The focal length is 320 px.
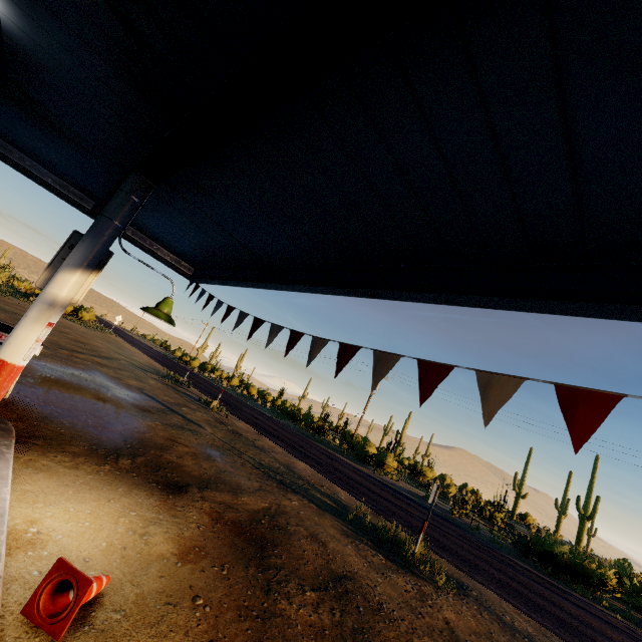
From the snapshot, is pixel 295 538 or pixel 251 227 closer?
pixel 251 227

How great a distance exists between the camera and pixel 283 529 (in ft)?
20.6

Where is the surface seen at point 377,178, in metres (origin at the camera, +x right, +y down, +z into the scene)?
(0.45, -1.13, 2.53)

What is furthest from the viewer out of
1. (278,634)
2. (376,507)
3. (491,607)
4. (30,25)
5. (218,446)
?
(376,507)

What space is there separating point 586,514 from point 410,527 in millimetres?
34225

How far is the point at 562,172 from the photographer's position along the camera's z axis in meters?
1.85

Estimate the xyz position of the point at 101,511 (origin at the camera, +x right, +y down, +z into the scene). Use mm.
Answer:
(-2990, 2593, 4379)

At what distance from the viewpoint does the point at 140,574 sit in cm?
360

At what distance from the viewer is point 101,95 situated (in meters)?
3.16

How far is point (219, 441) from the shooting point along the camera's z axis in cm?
1091

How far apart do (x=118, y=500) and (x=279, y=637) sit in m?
2.95

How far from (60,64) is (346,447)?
28.3 metres

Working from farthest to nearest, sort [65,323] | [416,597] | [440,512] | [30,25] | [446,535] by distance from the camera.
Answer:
1. [65,323]
2. [440,512]
3. [446,535]
4. [416,597]
5. [30,25]

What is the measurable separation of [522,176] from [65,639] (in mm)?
4801

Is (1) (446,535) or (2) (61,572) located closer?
(2) (61,572)

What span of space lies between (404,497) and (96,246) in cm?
1897

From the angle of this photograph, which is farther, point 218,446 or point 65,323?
point 65,323

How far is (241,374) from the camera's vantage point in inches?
2432

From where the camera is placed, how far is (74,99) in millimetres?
3445

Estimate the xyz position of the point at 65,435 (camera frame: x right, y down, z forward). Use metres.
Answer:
(-4.92, 2.22, 6.19)

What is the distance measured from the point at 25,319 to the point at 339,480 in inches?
486

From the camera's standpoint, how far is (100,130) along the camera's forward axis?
3.81 metres

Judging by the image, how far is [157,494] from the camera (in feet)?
17.9
